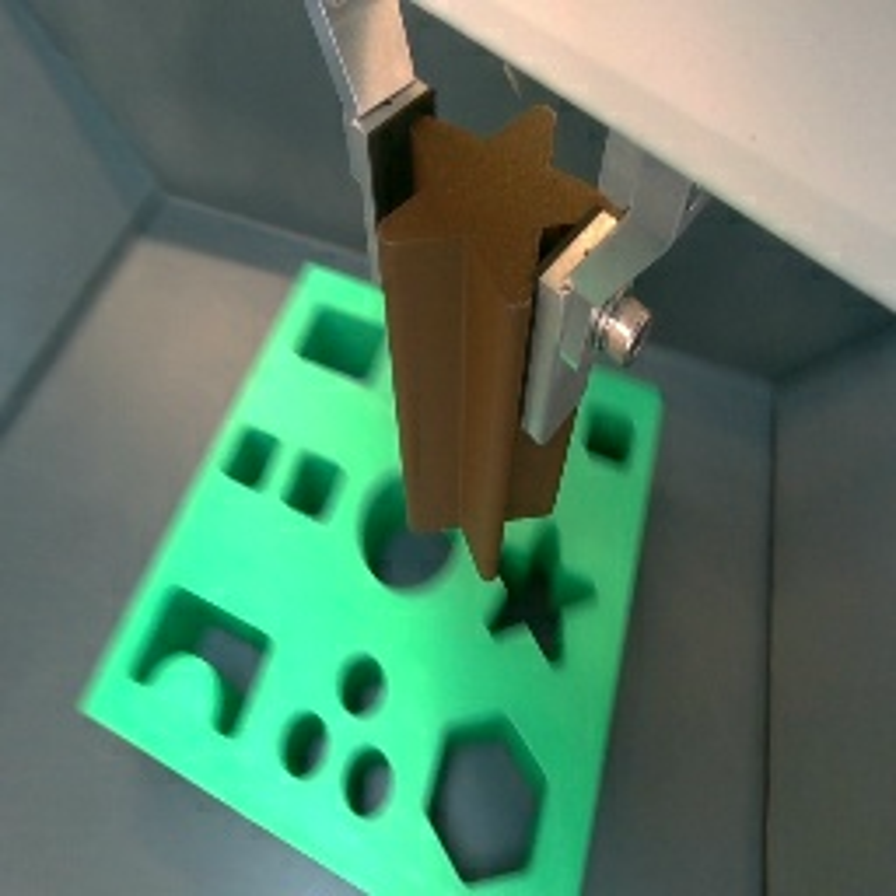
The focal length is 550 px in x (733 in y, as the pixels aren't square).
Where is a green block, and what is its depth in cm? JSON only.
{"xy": [274, 652], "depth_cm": 26.0}
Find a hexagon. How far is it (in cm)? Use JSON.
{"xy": [484, 806], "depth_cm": 27.2}
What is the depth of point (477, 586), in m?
0.270
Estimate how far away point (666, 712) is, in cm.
29.0
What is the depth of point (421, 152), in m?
0.130
